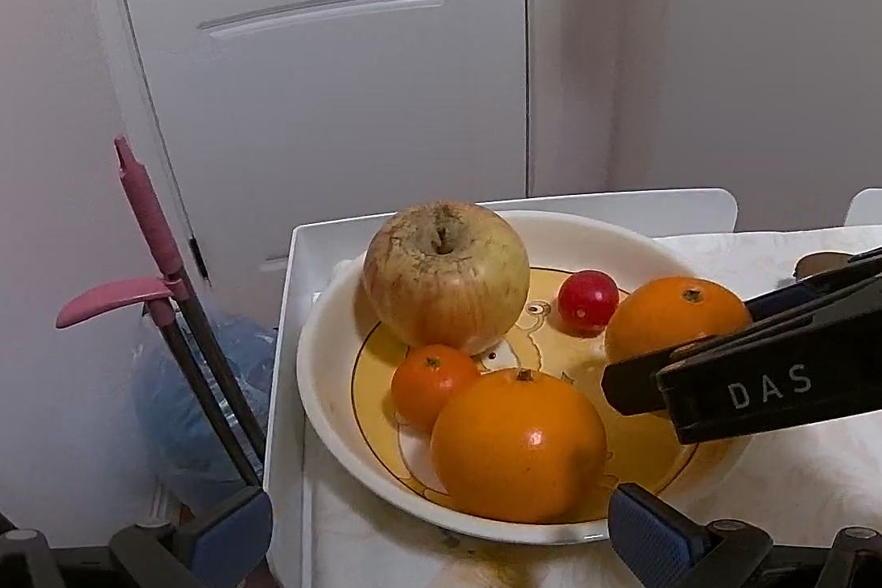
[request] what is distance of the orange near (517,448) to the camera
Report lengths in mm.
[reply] About 186 mm
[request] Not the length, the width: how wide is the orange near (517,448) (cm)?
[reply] About 5.9 cm
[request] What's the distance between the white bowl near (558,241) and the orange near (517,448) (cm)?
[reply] About 16.9 cm
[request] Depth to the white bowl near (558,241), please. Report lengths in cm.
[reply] About 32.2 cm
